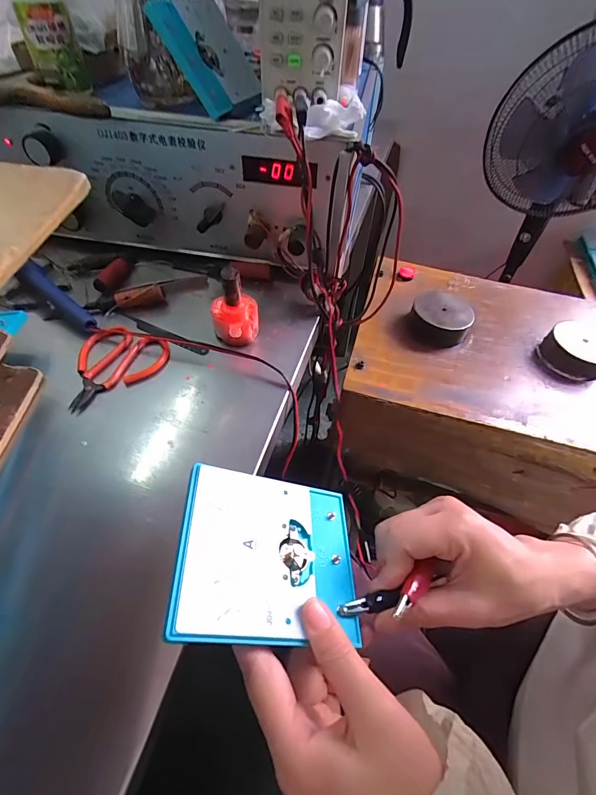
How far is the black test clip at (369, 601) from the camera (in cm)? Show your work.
Opposite edges: (337, 614), (400, 595)
Physical size ≈ 4.1 cm
Size in pixels = sqrt((400 - 337)^2 + (614 - 595)^2) = 66 px
Focal length ≈ 370 px
Depth = focal length * physical size / size in pixels = 370 * 4.1 / 66 = 23.0 cm
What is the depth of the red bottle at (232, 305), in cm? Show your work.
Opposite edges: (231, 265), (236, 346)
Physical size ≈ 8.1 cm
Size in pixels = sqrt((236 - 231)^2 + (346 - 265)^2) = 81 px
Depth = focal length * physical size / size in pixels = 370 * 8.1 / 81 = 37.0 cm
